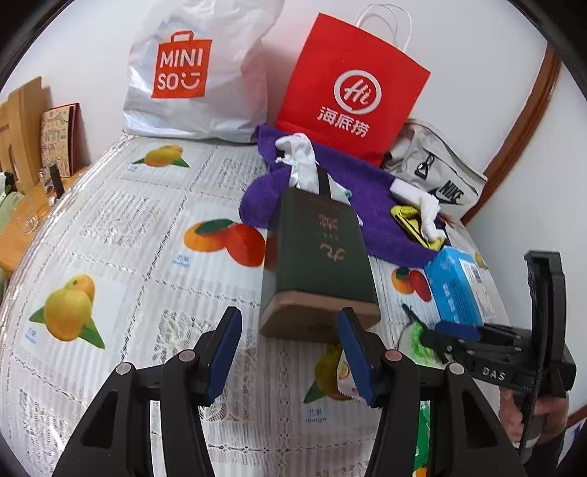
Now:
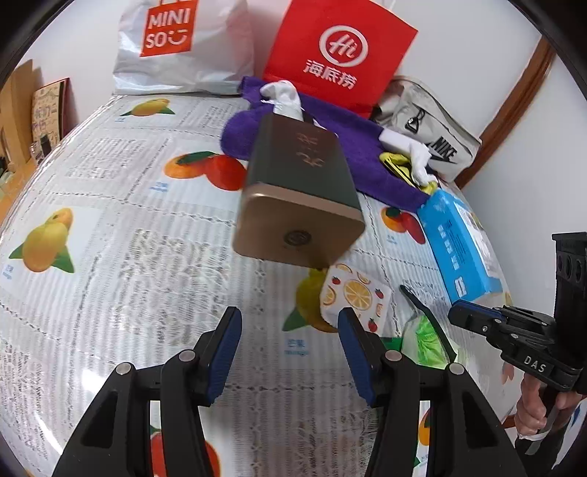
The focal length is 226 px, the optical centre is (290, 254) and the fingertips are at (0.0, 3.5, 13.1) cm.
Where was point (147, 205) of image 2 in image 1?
[171, 282]
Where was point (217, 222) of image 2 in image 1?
[241, 303]
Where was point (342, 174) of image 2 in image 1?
[361, 262]
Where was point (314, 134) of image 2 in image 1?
[334, 214]
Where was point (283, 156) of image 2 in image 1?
[306, 244]
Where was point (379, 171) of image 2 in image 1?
[391, 237]
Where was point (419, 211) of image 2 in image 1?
[426, 268]
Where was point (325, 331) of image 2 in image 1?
[340, 400]
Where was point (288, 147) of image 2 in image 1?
[311, 234]
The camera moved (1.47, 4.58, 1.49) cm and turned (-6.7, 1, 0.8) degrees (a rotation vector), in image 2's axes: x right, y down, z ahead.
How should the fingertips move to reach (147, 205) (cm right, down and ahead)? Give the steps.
Match in image 1: (171, 282)
Lens distortion: too large to triangulate
Estimated depth: about 15.5 cm
Right of the camera: about -11.7 cm
Down from the camera: about -4.1 cm
From the fingertips = (right, down, depth) - fingertips = (-11.7, -4.1, 15.5) - (0.0, 3.5, 13.1) = (-11.7, -7.6, 2.4) cm
Is that point where the fingertips would close? no
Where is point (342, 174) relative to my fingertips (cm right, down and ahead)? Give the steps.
Match in image 1: (361, 262)
Lens distortion: too large to triangulate
Estimated depth: about 15.5 cm
Right of the camera: about 3.9 cm
Down from the camera: about -5.9 cm
From the fingertips = (right, down, depth) - fingertips = (3.9, -5.9, 15.5) - (0.0, 3.5, 13.1) = (3.9, -9.4, 2.4) cm
Is that point where the fingertips would close? no
